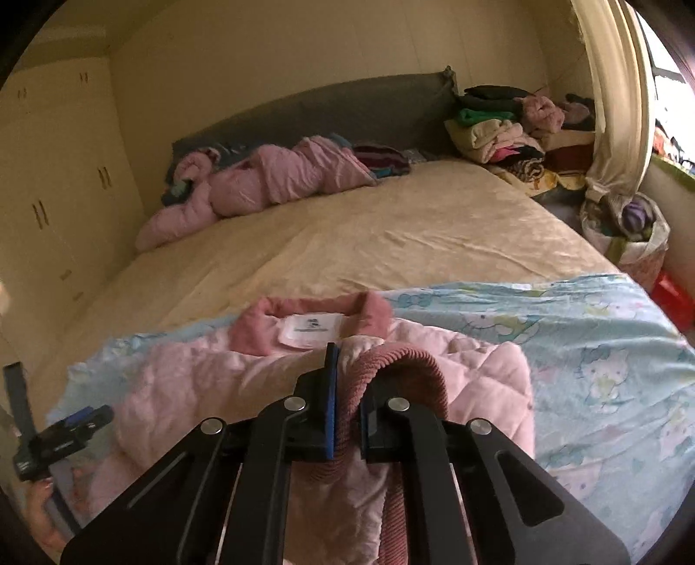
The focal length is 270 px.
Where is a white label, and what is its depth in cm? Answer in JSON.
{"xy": [311, 326], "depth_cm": 39.0}
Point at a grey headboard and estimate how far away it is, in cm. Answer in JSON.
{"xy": [348, 108], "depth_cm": 143.8}
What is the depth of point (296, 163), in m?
1.06
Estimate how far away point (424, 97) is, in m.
1.35
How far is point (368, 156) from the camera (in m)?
1.14
